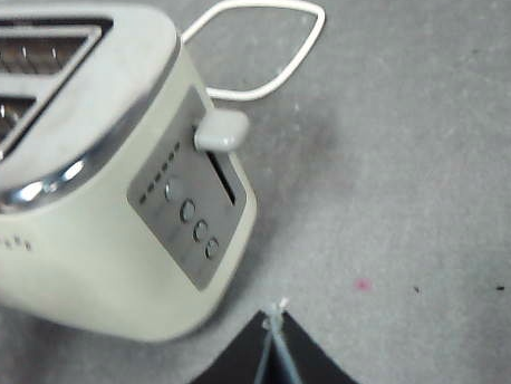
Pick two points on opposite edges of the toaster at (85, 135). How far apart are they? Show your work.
True size ~ 21.2 cm
Opposite edges: (85, 6), (85, 328)
Apparent size = 328 - 6 = 322 px
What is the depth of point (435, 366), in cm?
31.7
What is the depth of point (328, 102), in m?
0.476
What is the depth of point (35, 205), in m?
0.230
